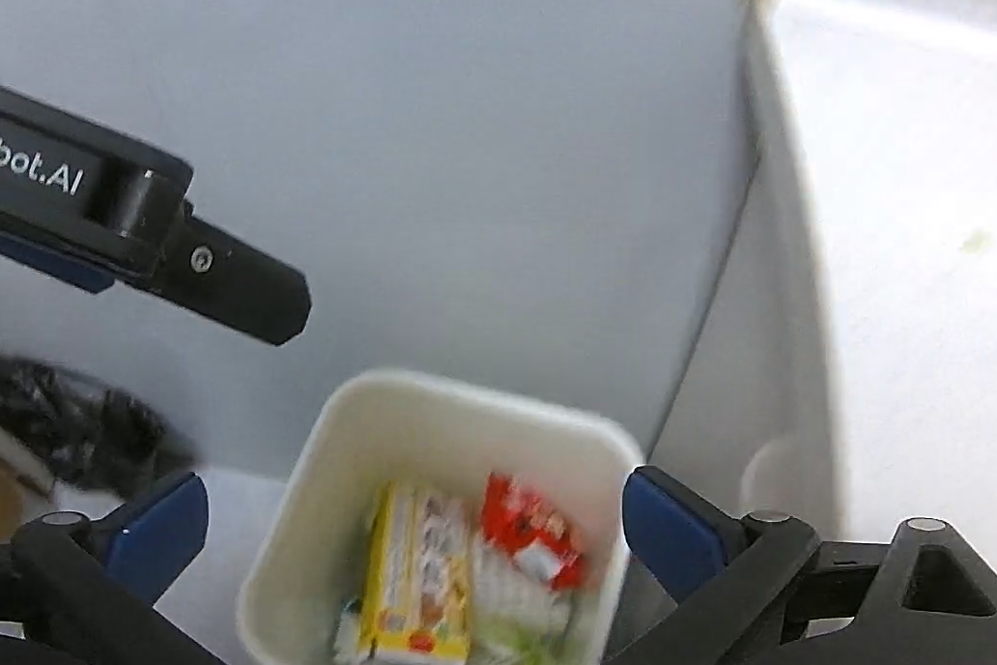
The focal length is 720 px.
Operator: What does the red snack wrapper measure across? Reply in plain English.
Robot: Around 1.9 in, I'd say.
